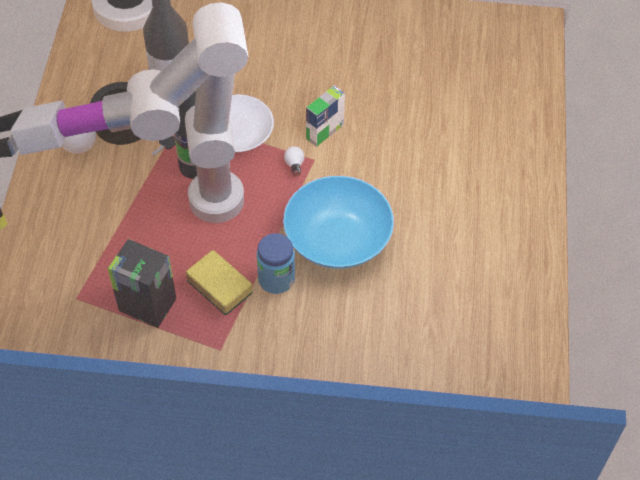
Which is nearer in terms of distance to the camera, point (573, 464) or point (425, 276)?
point (573, 464)

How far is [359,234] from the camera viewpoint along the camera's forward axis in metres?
2.023

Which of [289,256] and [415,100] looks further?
[415,100]

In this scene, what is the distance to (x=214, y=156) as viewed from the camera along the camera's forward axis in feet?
6.210

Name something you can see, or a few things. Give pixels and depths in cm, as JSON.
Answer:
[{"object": "bowl", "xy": [338, 221], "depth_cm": 203.8}, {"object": "jar", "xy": [276, 263], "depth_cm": 188.1}]

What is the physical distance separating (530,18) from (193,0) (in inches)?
25.96

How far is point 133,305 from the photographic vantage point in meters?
1.894

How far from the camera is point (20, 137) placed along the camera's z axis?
5.819 feet

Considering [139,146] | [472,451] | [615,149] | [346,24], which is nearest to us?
[472,451]

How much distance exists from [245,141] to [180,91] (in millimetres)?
397

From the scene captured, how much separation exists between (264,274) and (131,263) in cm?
21.8

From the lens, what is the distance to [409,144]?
7.012 ft

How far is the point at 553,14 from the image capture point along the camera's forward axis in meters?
2.319

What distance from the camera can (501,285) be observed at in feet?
6.478

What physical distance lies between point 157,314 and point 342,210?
375 millimetres

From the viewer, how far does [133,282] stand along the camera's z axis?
182.7 centimetres

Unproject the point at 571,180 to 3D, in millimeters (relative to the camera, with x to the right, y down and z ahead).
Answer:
(672, -159, 3174)

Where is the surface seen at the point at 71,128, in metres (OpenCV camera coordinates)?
(-0.373, -0.167, 1.784)
